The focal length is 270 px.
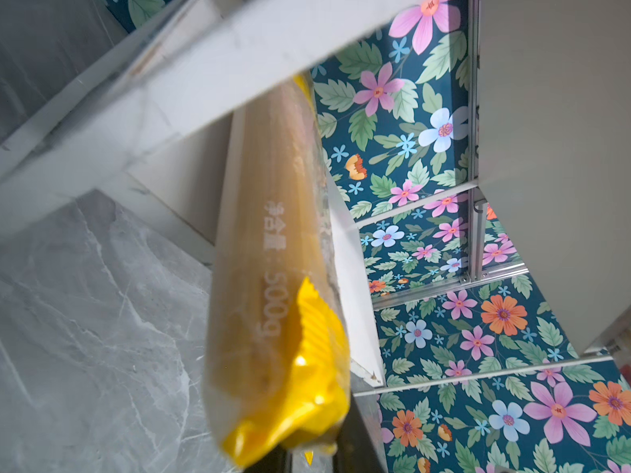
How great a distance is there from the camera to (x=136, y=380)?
211mm

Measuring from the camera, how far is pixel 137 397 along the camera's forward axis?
0.683ft

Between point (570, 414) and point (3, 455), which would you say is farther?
point (570, 414)

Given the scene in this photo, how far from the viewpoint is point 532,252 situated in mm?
244

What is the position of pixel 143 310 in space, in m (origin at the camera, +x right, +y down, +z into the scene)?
(-0.149, 0.060, 0.233)

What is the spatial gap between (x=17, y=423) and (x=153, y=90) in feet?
0.678

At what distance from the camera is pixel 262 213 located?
7.7 centimetres

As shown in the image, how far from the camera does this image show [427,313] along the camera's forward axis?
0.928m

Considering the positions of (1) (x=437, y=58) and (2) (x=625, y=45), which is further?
(1) (x=437, y=58)

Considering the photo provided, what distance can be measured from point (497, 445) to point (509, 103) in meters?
0.850

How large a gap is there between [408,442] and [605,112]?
3.003 ft

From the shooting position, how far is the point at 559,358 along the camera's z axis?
2.384 ft

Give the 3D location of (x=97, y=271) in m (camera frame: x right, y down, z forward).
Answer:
(-0.169, 0.026, 0.208)

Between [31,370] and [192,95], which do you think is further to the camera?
[31,370]

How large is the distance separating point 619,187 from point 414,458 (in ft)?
2.926

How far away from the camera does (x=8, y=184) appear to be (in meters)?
0.067

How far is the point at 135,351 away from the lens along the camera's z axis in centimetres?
21.7

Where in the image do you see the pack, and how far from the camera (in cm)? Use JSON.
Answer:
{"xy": [272, 268], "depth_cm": 6.7}
